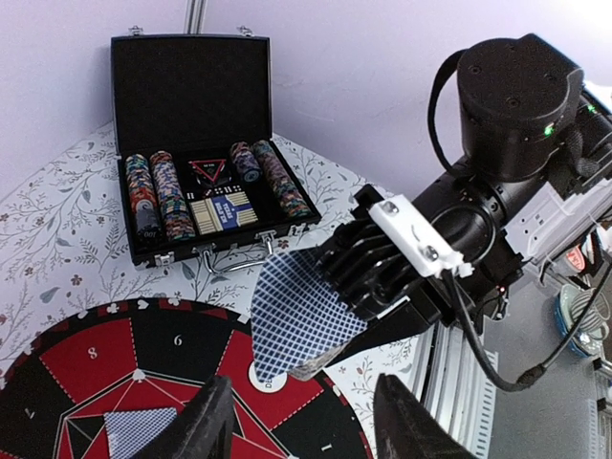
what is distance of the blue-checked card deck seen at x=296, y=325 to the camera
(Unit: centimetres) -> 13.9 cm.
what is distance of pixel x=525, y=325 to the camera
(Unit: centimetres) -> 54.4 cm.
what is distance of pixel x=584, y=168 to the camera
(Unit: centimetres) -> 15.6 cm.
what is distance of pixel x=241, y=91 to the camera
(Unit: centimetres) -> 56.8 cm.
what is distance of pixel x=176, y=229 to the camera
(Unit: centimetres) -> 41.7 cm.
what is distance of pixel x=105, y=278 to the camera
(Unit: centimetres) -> 38.0 cm.
